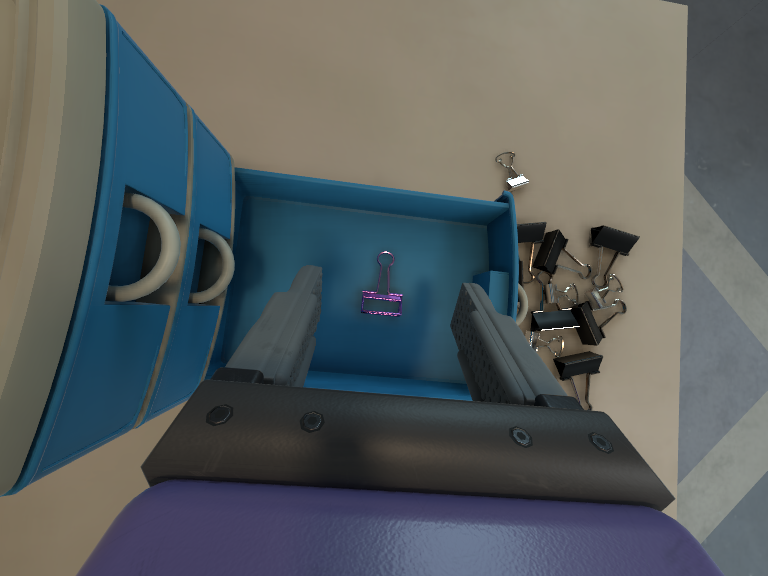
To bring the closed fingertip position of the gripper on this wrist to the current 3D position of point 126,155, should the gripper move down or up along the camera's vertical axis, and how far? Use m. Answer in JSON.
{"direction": "up", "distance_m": 0.052}

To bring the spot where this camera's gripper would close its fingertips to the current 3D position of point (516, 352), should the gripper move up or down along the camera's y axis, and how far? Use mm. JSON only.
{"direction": "down", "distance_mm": 17}

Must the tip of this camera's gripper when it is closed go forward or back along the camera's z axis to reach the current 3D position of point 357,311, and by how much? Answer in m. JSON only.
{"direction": "forward", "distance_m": 0.081}

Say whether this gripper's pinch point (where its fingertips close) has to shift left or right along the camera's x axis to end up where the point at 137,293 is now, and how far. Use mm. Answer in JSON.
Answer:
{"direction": "left", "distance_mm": 93}

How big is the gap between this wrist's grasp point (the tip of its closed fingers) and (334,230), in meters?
0.108

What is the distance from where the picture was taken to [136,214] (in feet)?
0.421

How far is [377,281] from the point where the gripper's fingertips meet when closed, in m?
0.085

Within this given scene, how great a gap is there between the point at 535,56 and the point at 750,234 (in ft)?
5.204

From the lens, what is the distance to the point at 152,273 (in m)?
0.105

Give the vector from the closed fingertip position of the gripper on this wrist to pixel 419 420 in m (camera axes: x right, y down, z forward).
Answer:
(0.004, 0.023, -0.093)

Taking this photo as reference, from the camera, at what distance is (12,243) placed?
0.252ft

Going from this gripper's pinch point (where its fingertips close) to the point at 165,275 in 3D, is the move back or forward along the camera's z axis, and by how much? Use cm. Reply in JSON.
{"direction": "back", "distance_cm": 4.6}

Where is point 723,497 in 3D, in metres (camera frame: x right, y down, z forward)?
(1.290, 0.796, 1.097)

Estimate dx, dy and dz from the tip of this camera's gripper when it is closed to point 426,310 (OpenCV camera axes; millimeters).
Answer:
(32, 13, 86)

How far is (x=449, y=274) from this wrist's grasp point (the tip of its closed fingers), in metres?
0.105

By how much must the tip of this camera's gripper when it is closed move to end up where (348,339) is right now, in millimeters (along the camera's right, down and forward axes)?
(-32, 36, 79)

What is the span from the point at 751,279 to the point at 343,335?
5.873ft

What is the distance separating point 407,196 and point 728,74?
196.4 centimetres

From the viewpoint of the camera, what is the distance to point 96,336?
9.9cm

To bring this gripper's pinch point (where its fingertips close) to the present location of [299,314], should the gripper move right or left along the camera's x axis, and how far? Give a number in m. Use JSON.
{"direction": "left", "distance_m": 0.034}
